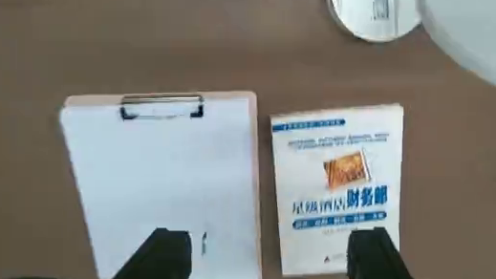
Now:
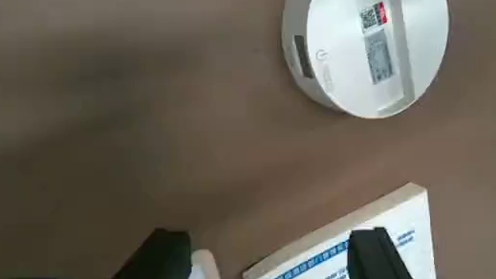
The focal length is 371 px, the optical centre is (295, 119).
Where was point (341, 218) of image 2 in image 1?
[339, 107]
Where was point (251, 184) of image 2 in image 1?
[288, 64]
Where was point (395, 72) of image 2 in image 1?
[391, 16]
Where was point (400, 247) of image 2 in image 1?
[375, 144]
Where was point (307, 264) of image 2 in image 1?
[308, 123]
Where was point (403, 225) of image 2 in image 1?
[381, 127]
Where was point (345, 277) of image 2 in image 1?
[331, 144]
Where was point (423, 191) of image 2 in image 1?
[400, 108]
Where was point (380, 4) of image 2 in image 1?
out of view
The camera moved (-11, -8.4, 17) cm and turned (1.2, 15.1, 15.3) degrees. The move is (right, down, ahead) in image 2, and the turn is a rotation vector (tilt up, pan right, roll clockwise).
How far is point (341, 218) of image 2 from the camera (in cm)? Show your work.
Same point in image 1: (339, 107)
Lens distortion: small
Corrected for the turn = (339, 107) rotated by (-1.2, -15.1, -15.3) degrees = (238, 117)
Shift in x = 238 - 341 = -103 px
Pixels from centre = 238 - 295 = -57 px
Depth = (focal length * move right - pixels from centre * move ahead) / shift = (371 * (-11) - (-57) * 17) / (-103) = (-4081 - (-969)) / (-103) = -3112 / (-103) = 30.2 cm
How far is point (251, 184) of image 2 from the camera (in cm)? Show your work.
Same point in image 1: (288, 64)
Lens distortion: small
Corrected for the turn = (288, 64) rotated by (-1.2, -15.1, -15.3) degrees = (175, 87)
Shift in y = 87 - 184 = -97 px
Pixels from centre = 87 - 119 = -32 px
Depth = (focal length * move down - pixels from centre * move ahead) / shift = (371 * (-8.4) - (-32) * 17) / (-97) = (-3116.4 - (-544)) / (-97) = -2572.4 / (-97) = 26.5 cm
